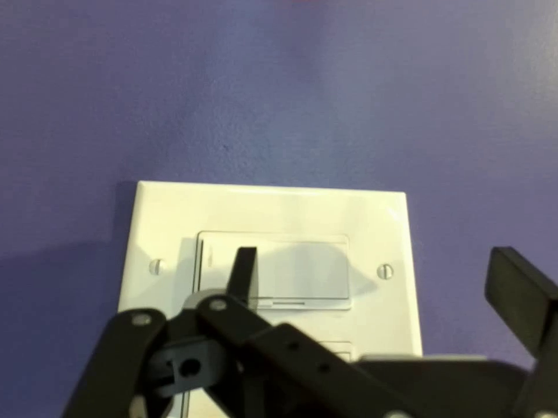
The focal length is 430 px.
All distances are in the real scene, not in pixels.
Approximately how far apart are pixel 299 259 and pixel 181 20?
0.487 feet

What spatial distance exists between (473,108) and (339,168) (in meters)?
0.083

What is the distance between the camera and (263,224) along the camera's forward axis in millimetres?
189

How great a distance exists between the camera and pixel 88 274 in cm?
18.4

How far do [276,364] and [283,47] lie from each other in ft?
0.619

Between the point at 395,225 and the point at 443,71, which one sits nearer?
the point at 395,225

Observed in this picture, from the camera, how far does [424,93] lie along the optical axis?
0.225 m

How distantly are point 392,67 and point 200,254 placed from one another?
5.66 inches

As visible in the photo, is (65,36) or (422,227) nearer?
(422,227)

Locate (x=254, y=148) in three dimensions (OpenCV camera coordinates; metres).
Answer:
(-0.012, -0.030, 0.209)

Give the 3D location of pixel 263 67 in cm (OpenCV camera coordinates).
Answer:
(-0.8, -7.5, 22.6)

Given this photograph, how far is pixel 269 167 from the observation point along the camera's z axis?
205mm

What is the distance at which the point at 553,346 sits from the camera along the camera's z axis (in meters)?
0.088

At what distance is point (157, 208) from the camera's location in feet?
0.623

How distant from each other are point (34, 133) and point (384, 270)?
0.572ft

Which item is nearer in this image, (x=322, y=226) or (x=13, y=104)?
(x=322, y=226)

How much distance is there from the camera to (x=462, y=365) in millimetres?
92

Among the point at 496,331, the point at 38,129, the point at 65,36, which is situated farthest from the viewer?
the point at 65,36

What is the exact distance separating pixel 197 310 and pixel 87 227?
0.335 feet

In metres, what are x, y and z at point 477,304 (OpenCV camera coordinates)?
(0.089, 0.043, 0.188)

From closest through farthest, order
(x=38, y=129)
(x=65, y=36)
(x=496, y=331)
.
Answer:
(x=496, y=331)
(x=38, y=129)
(x=65, y=36)

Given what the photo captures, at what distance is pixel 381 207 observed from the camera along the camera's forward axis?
0.195 meters

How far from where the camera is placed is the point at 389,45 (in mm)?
236
